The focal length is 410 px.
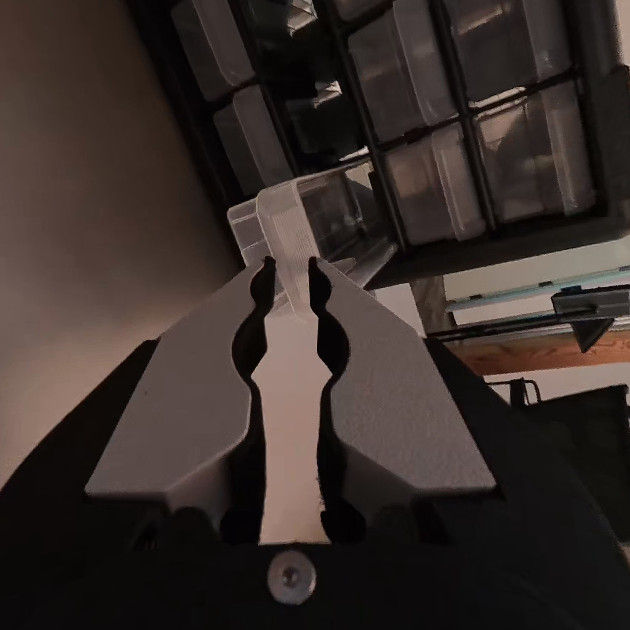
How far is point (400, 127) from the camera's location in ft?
0.663

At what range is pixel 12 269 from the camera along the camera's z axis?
152mm

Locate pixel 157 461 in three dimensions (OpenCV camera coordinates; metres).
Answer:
(-0.027, 0.024, 0.068)

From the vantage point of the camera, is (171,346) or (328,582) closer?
(328,582)

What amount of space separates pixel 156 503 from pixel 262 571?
21 mm

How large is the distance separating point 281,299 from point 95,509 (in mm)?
106

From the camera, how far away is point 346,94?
20.5cm

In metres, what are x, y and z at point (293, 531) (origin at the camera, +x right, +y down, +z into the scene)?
(-0.015, 0.145, 0.282)

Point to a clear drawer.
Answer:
[329, 214]

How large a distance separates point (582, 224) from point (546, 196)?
0.064 ft

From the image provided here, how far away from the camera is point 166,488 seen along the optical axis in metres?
0.065

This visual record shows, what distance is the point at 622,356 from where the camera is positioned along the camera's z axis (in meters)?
2.648

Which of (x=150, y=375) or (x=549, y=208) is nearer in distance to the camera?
(x=150, y=375)

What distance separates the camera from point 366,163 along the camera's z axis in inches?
8.98

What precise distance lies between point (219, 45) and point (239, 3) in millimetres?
23

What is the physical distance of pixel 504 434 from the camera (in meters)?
0.076

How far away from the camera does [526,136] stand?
0.593 ft
